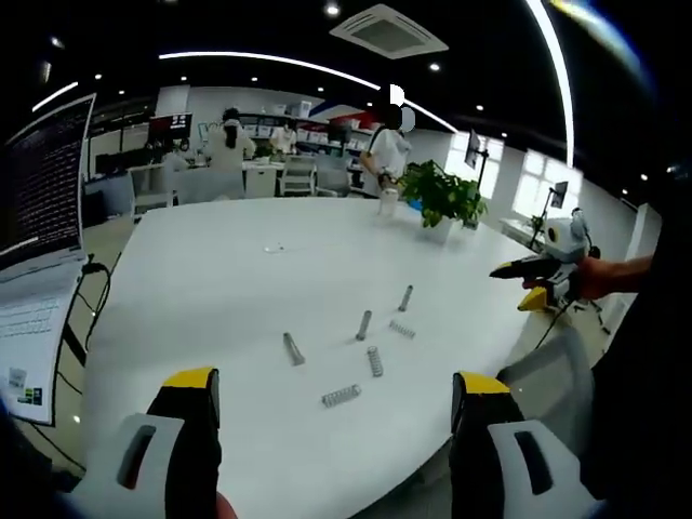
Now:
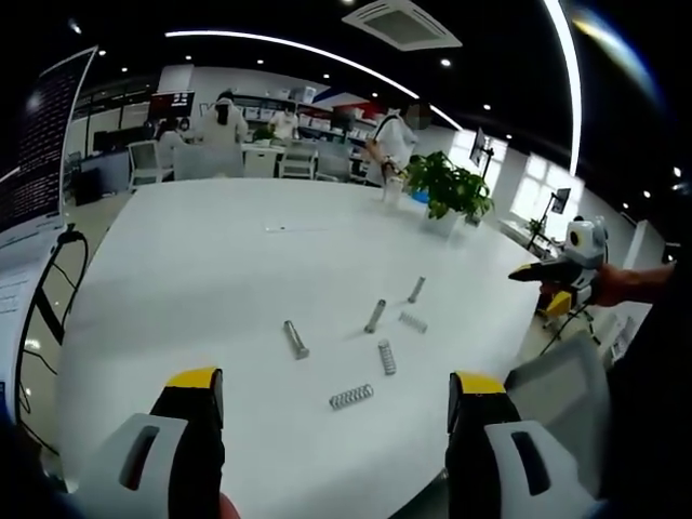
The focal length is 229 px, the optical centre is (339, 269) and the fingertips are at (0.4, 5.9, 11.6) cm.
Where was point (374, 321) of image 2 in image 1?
[364, 330]
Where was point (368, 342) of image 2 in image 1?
[358, 348]
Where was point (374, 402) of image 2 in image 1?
[362, 400]
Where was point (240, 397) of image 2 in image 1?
[241, 404]
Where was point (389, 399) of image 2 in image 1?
[377, 398]
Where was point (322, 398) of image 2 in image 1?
[315, 397]
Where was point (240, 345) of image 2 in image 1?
[242, 356]
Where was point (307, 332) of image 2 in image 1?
[302, 342]
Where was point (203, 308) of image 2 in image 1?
[210, 326]
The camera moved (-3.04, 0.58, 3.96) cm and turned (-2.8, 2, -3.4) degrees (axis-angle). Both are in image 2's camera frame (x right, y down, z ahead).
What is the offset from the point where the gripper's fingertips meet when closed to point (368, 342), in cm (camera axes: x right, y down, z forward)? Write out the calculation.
In image 1: (358, 348)
Lens distortion: small
Without the rotation = (358, 348) rotated by (2.8, -2, 3.4) degrees = (345, 336)
Disparity in x = 345 - 368 = -23 px
Pixels from centre = 345 - 339 = 6 px
Depth = (focal length · move right - pixels from centre · move ahead) / disparity = (229 · (-3.04) - 6 · 3.96) / (-23) = (-696.16 - 23.76) / (-23) = -719.92 / (-23) = 31.3 cm
Right of the camera ≈ 4.0 cm
Down from the camera ≈ 10.4 cm
Offset = (right, down, depth) - fingertips = (4.0, 10.4, 31.3) - (0.4, 5.9, 11.6) = (3.6, 4.5, 19.7) cm
If I closed now, would that point be between the fingertips? no
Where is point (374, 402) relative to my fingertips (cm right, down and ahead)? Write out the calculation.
In image 1: (362, 400)
Lens distortion: too large to triangulate
Depth ≈ 23.6 cm
Right of the camera ≈ 4.1 cm
Down from the camera ≈ 15.8 cm
Offset = (right, down, depth) - fingertips = (4.1, 15.8, 23.6) - (0.4, 5.9, 11.6) = (3.7, 9.9, 12.0) cm
If I closed now, would that point be between the fingertips? no
